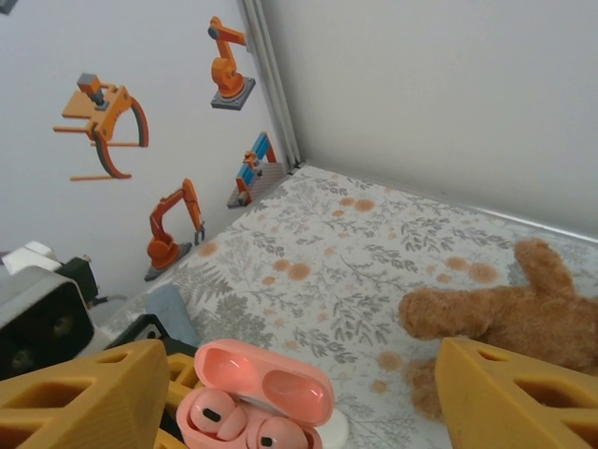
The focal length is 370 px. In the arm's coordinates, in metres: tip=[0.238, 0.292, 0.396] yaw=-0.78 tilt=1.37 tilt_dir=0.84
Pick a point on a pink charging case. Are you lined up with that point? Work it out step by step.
Pink charging case: pixel (291, 387)
Spot straight below the gripper: below the picture
Offset right in the picture ≈ -0.017 m
Offset up in the picture ≈ 0.023 m
Picture right, in the arm's axes = (cos(yaw), sin(yaw)) = (cos(-0.78), sin(-0.78)) = (0.711, -0.703)
Picture up, in the arm's axes = (-sin(yaw), cos(yaw)) = (0.703, 0.711)
Move = offset right · picture right + offset up · picture up = -0.017 · (0.711, -0.703) + 0.023 · (0.703, 0.711) = (0.004, 0.028) m
Target = tip + move = (0.238, 0.292) + (0.004, 0.028) = (0.242, 0.320) m
Distance to move = √(0.004² + 0.028²) = 0.028 m
Lined up (within 0.02 m)? 0.028 ≥ 0.02, so no
